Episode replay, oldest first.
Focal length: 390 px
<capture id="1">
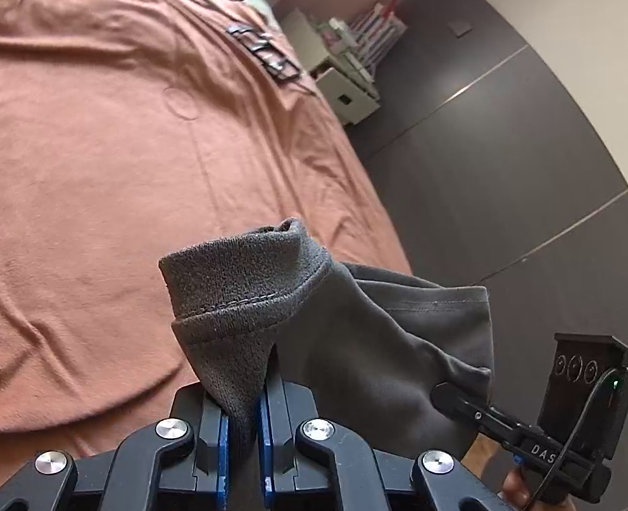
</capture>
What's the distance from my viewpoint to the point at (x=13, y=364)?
Around 184 mm.
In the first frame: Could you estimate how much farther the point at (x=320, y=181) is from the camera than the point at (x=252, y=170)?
139 mm more distance.
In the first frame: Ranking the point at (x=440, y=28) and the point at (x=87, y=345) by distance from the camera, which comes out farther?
I think the point at (x=440, y=28).
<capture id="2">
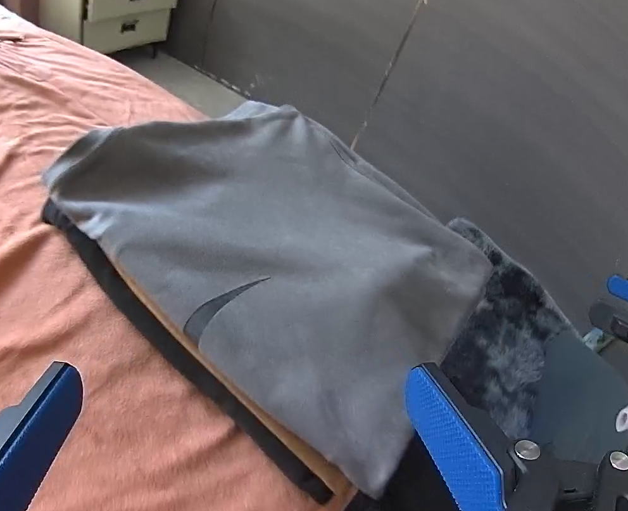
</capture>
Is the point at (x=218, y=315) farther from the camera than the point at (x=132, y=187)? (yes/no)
no
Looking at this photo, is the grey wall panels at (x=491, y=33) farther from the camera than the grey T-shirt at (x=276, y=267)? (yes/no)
yes
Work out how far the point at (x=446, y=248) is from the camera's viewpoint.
Approximately 375 mm.
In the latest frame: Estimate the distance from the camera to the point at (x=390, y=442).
226 mm or so.
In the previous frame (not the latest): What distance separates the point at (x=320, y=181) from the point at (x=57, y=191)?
Straight line: 454 mm.
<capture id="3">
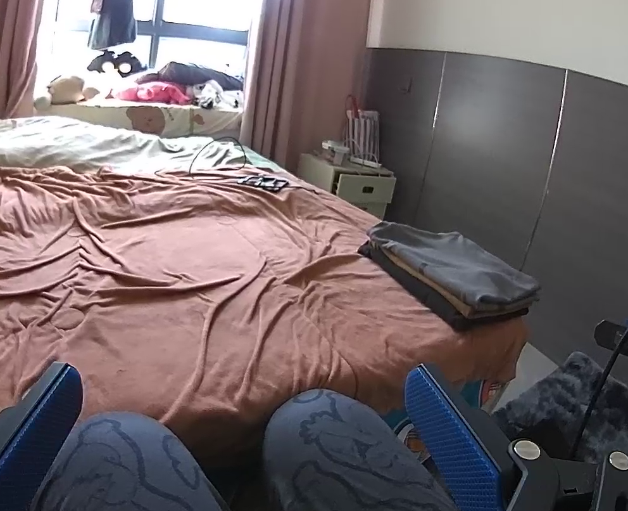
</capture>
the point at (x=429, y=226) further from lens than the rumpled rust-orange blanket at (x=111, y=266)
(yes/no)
yes
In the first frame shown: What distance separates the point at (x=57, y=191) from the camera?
The depth is 271 mm.
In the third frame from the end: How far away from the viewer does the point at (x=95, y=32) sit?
It's roughly 372 mm from the lens.
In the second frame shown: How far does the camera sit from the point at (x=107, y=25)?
About 1095 mm.
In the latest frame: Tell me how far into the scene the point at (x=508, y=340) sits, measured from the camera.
It's roughly 750 mm from the lens.
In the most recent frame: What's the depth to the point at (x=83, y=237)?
It's about 741 mm away.
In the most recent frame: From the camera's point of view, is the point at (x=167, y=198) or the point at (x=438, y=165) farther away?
It would be the point at (x=438, y=165).
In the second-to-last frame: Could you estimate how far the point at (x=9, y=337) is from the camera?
Looks like 227 mm.
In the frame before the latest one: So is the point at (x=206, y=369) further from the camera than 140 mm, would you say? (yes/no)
yes
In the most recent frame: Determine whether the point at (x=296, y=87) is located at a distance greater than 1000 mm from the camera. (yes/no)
yes
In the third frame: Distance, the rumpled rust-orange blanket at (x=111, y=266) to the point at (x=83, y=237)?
Straight line: 173 mm.
